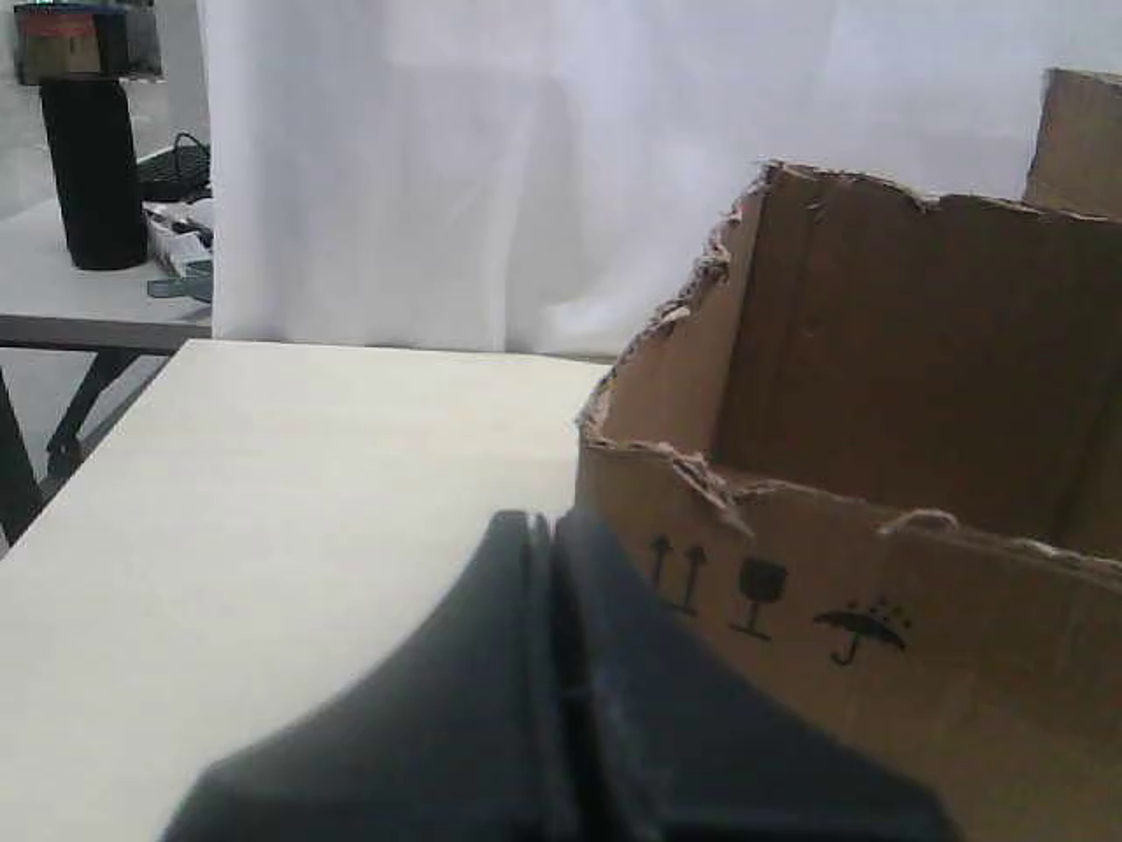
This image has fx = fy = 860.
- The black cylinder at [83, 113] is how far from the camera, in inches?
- around 32.7 in
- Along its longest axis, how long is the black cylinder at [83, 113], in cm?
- around 18.2 cm
